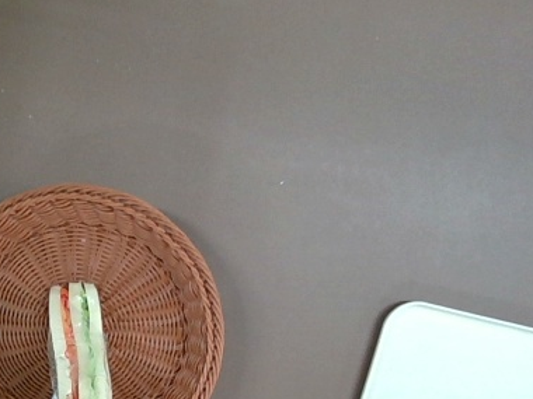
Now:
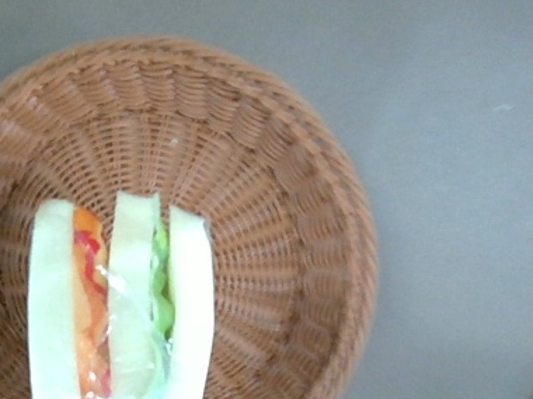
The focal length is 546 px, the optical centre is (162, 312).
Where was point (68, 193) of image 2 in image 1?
[23, 284]
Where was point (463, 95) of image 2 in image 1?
[255, 181]
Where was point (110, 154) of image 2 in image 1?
[45, 255]
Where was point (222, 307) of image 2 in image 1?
[136, 340]
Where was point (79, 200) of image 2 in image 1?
[30, 288]
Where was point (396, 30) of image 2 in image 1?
[204, 151]
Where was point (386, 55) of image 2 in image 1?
[202, 166]
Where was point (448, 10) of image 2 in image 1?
[231, 135]
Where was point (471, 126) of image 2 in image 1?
[265, 197]
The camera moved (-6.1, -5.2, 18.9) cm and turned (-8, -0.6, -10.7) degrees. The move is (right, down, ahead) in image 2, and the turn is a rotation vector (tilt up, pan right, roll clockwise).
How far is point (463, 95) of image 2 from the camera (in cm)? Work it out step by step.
Match in image 1: (255, 181)
Lens distortion: small
With the camera's turn undone = (255, 181) rotated by (8, 0.6, 10.7) degrees = (296, 119)
Disparity in x = 296 - 463 = -167 px
Pixels from centre = 296 - 162 = 134 px
Depth = (focal length * move right - pixels from centre * move ahead) / disparity = (546 * (-6.1) - 134 * 18.9) / (-167) = (-3330.6 - 2532.6) / (-167) = -5863.2 / (-167) = 35.1 cm
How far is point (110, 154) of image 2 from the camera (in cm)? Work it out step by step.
Match in image 1: (45, 255)
Lens distortion: small
With the camera's turn undone = (45, 255) rotated by (8, 0.6, 10.7) degrees = (68, 156)
Disparity in x = 68 - 110 = -42 px
Pixels from centre = 68 - 162 = -94 px
Depth = (focal length * move right - pixels from centre * move ahead) / disparity = (546 * (-6.1) - (-94) * 18.9) / (-42) = (-3330.6 - (-1776.6)) / (-42) = -1554 / (-42) = 37.0 cm
